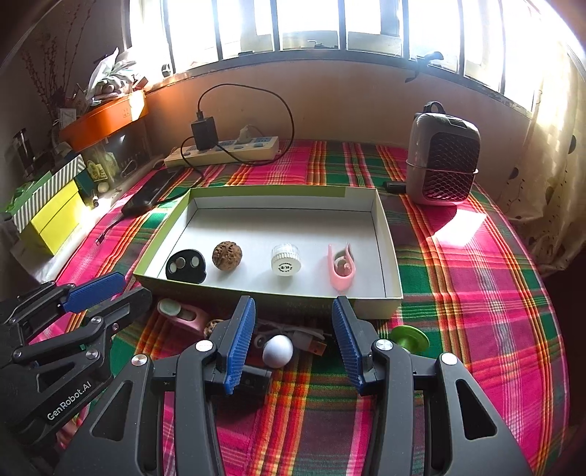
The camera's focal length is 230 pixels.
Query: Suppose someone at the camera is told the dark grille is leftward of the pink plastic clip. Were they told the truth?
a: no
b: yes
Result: a
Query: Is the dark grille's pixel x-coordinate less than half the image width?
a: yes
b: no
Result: b
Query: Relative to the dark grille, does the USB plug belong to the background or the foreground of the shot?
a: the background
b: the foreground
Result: b
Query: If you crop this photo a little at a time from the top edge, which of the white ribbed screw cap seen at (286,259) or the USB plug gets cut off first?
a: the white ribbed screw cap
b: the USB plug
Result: a
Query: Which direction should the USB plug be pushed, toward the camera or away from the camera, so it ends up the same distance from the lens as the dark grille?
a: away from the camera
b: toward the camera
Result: a
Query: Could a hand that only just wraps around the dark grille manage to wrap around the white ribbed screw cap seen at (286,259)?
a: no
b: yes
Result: b
